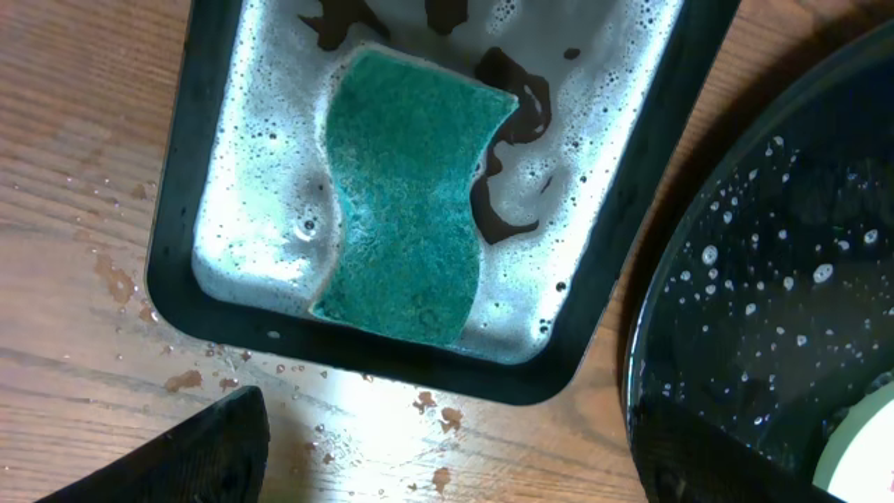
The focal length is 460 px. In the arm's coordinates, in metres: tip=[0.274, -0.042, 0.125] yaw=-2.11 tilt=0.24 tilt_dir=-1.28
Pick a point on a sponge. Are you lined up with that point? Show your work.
Sponge: at (405, 196)
Where the gripper would land: (409, 264)
Error right in the image ≈ -0.001 m
Error up in the image ≈ 0.029 m
Image right, in the arm's axes = (cos(yaw), sin(yaw)) = (cos(-2.11), sin(-2.11)) = (-0.513, -0.858)
Image up, in the arm's axes = (-sin(yaw), cos(yaw)) = (0.858, -0.513)
Move = error right × image right + error up × image up = -0.001 × (-0.513, -0.858) + 0.029 × (0.858, -0.513) = (0.025, -0.014) m
Target = tip + move = (0.274, -0.042) + (0.025, -0.014) = (0.299, -0.056) m
Distance to move = √(0.025² + (-0.014)²) = 0.029 m
Lined up (within 0.02 m)? 0.029 ≥ 0.02, so no
